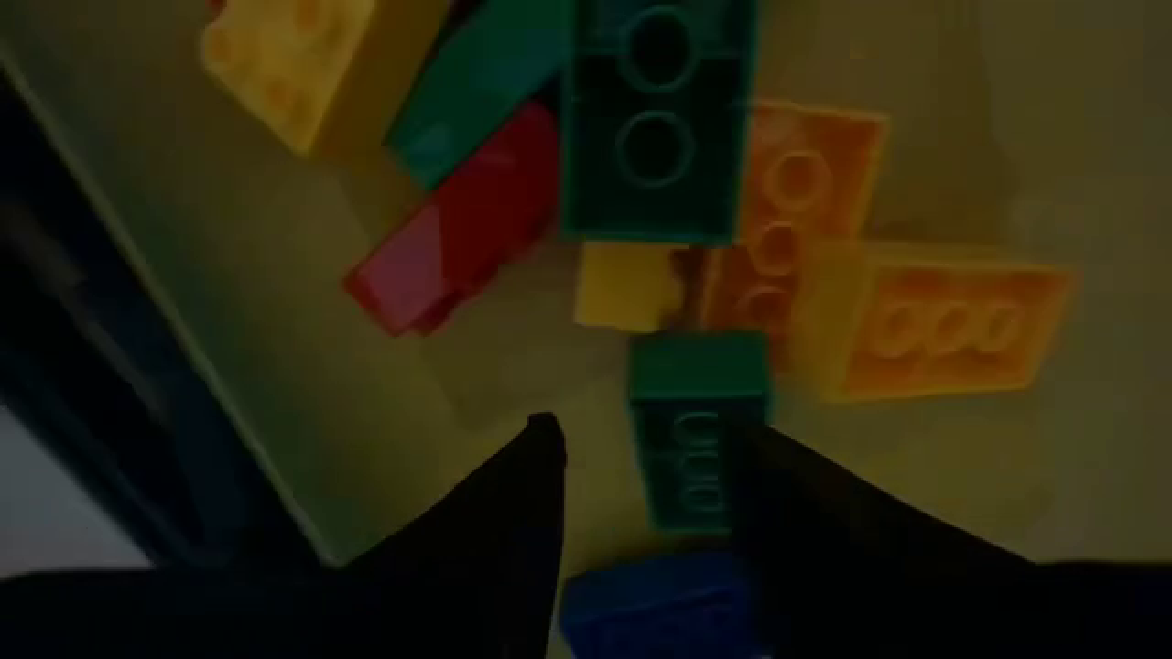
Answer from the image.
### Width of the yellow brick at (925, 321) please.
33 mm

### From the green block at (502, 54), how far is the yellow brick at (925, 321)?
105 mm

